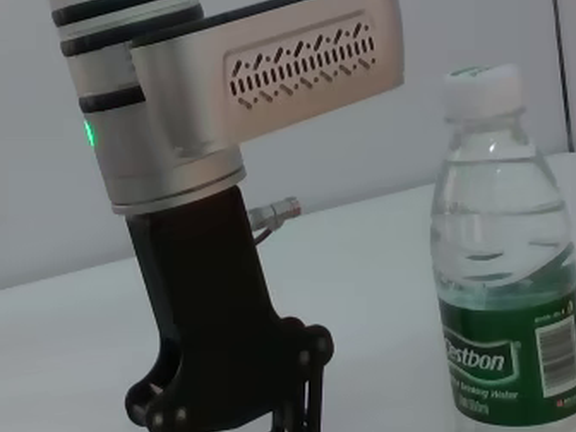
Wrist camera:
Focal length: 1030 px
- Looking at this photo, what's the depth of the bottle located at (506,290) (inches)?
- Depth: 17.5 inches.
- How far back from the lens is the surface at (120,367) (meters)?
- I'd say 0.663 meters.
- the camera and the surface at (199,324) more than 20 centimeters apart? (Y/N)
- Y
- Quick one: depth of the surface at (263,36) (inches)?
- Maybe 14.2 inches.
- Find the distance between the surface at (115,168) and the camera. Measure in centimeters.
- Close to 39.4 centimeters.
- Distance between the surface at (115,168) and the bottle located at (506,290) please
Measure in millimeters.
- ~172 millimeters
